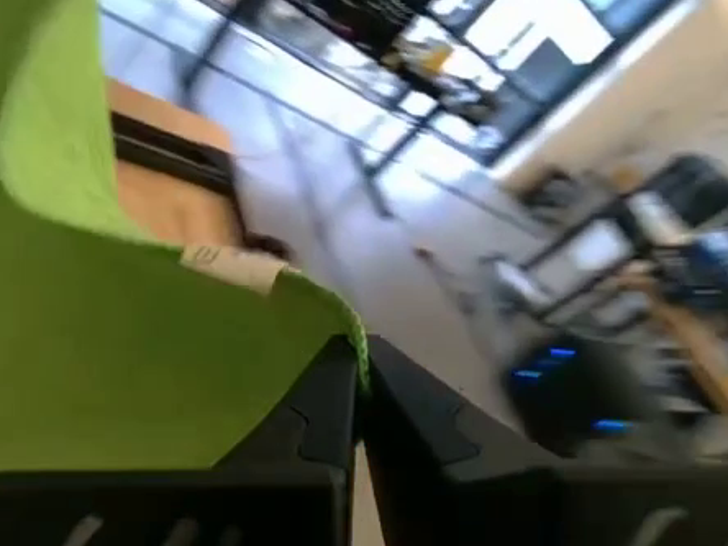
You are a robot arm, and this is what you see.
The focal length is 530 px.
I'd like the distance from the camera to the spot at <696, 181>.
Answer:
304.2 cm
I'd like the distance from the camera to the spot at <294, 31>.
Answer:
302.5 cm
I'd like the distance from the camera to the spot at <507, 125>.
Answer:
393.8 cm
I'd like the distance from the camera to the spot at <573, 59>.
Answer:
370.2 cm
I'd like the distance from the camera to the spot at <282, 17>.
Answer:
294.2 cm
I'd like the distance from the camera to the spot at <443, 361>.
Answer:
249.9 cm
